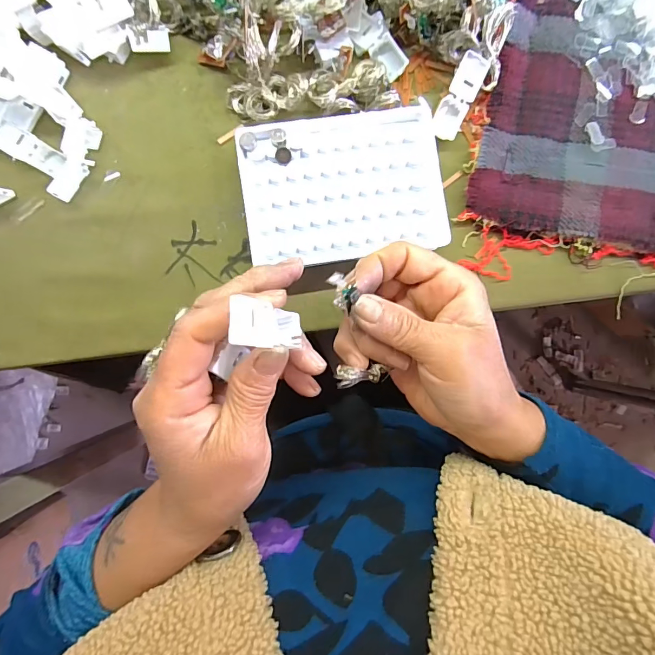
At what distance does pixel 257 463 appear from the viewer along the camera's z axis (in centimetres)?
20.2

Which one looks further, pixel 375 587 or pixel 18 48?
pixel 18 48

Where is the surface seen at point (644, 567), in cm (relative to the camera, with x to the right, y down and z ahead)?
(14.5, 10.9, 18.4)

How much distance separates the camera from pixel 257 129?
268 mm

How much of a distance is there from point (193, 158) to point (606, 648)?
0.350 meters

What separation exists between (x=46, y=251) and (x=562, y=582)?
1.184 ft

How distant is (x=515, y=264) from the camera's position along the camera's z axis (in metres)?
0.293

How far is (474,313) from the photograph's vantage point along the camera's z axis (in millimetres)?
212

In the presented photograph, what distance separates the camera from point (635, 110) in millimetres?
280

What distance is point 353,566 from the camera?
0.237 meters

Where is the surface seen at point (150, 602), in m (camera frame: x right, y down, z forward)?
(-0.090, 0.141, 0.222)

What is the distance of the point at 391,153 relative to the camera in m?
0.273

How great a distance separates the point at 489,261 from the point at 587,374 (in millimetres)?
956

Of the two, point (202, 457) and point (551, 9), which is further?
point (551, 9)

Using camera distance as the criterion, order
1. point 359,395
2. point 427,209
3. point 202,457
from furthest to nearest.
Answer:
point 359,395
point 427,209
point 202,457

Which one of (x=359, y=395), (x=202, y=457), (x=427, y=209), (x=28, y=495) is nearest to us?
(x=202, y=457)

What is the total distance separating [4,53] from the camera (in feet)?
0.889

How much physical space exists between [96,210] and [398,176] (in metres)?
0.210

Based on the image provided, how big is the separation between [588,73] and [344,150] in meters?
0.185

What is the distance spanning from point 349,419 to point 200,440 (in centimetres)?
21.2

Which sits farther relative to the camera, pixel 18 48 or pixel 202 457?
pixel 18 48

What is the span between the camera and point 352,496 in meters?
0.291

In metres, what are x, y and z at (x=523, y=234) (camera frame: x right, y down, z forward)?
(0.144, -0.068, 0.292)
